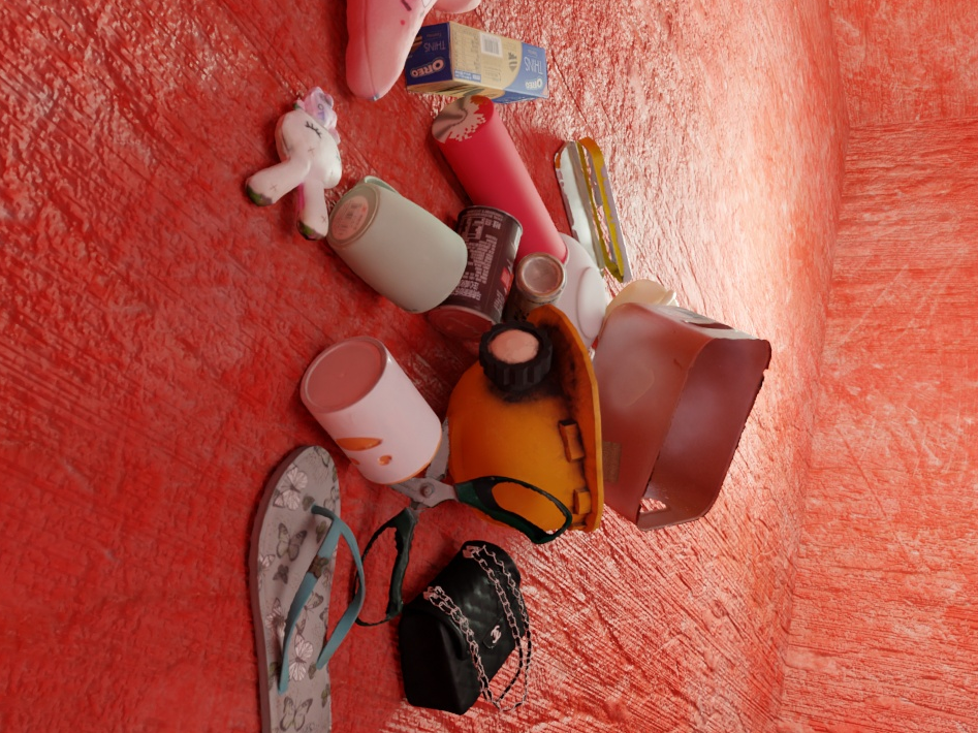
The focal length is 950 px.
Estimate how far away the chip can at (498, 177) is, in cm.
100.4
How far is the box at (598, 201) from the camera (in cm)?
125.6
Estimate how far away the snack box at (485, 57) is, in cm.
96.5
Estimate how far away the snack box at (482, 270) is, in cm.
95.6
